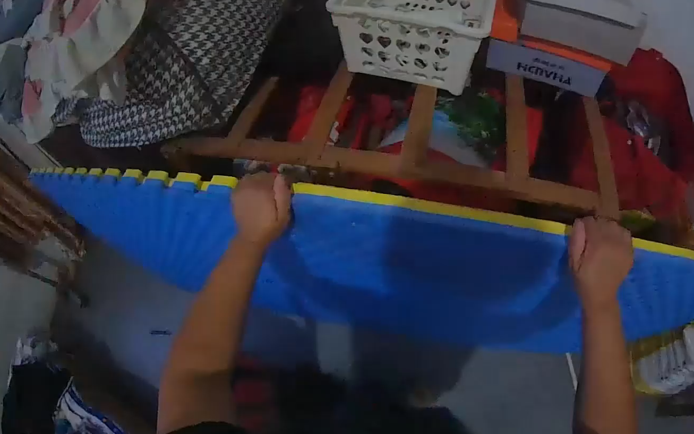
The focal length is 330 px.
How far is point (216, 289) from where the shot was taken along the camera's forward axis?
13.84 inches

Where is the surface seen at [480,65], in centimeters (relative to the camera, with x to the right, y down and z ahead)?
(25.8, -30.7, 56.6)

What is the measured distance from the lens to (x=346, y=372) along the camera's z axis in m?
1.19

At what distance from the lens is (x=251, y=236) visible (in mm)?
400

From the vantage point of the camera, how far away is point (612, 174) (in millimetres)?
412

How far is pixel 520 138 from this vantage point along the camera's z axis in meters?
0.47

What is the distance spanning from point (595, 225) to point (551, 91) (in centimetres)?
76.7

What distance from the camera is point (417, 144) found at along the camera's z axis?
0.50 metres

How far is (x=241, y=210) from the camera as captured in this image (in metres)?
0.41

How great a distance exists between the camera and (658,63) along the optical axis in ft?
1.57

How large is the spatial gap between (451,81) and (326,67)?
0.35 m

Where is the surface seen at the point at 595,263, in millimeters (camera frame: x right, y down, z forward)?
(268, 49, 280)

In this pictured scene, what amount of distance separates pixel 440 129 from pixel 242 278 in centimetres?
40.8

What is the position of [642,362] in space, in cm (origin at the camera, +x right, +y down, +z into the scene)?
(123.5, 61.7, 85.7)

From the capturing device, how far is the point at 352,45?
0.54 m
